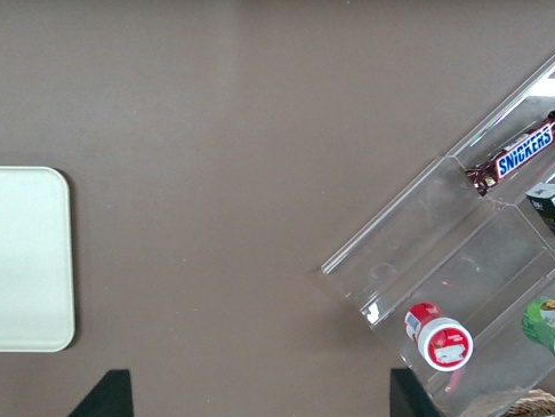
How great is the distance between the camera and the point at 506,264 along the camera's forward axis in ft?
1.978

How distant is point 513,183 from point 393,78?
0.207 metres

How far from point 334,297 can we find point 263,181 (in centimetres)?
18.6

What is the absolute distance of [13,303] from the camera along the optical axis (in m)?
0.633

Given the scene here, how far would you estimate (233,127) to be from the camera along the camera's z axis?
23.90 inches

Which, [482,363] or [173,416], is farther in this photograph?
[173,416]

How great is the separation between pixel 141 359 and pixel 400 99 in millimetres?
501

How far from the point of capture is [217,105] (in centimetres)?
60.5

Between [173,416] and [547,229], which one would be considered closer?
[547,229]

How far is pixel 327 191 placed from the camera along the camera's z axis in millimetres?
610

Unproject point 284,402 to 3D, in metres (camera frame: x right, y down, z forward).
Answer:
(0.011, 0.273, 0.632)

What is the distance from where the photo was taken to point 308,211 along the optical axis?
613 millimetres

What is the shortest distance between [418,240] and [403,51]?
0.820ft

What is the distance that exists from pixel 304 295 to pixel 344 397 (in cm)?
15.6

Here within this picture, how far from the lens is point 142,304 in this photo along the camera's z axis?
0.630 m

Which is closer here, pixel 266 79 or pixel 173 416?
pixel 266 79

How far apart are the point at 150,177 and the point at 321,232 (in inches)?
9.53

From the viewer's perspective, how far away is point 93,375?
642 mm

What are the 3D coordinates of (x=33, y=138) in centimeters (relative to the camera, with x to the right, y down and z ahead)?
(-32.4, -9.2, 61.9)

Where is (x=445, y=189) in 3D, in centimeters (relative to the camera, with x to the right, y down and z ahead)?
(22.6, -2.6, 60.1)

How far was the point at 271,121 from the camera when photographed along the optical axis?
0.605 m
